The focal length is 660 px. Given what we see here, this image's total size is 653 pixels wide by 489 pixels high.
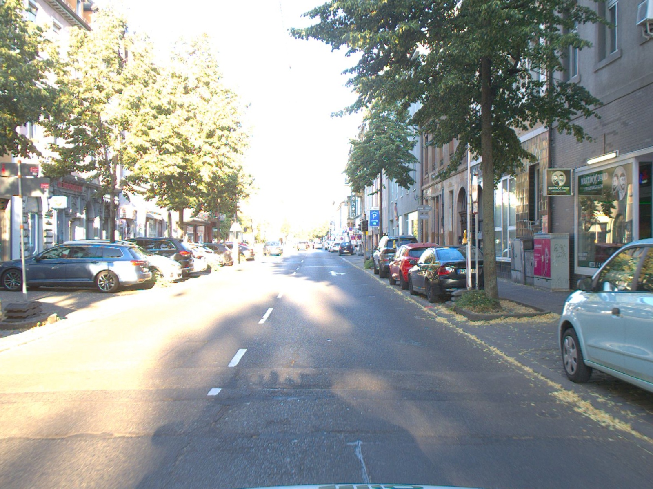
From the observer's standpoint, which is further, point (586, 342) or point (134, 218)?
point (134, 218)

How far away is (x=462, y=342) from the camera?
10.5 m

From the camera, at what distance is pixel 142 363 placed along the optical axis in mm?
8510

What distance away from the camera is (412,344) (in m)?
10.1

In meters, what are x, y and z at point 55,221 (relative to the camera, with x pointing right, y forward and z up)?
(-12.62, 30.90, 1.00)

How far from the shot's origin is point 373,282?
85.8ft

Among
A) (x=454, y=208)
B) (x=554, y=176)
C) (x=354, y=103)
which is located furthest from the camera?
(x=454, y=208)

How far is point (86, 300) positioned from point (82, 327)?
5.31 meters

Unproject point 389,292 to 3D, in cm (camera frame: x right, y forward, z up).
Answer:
(196, 2067, -144)

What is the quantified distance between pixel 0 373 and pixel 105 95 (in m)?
15.6

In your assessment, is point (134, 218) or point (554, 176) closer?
point (554, 176)

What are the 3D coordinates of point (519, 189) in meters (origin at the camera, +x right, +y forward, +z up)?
(6.62, 22.51, 1.81)

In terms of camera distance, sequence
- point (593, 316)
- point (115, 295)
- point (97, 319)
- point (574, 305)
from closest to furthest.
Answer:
1. point (593, 316)
2. point (574, 305)
3. point (97, 319)
4. point (115, 295)

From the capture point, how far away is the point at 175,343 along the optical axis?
10280 millimetres

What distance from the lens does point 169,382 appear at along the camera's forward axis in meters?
7.29

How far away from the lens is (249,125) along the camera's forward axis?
32.6 meters

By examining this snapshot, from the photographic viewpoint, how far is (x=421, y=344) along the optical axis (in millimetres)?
10101

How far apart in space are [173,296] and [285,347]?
35.1ft

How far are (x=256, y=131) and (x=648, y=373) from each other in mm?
28325

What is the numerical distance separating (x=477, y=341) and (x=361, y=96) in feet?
17.6

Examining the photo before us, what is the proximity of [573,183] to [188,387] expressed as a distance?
13848 mm

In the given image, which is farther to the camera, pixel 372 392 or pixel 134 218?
pixel 134 218

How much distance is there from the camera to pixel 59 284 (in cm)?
2027
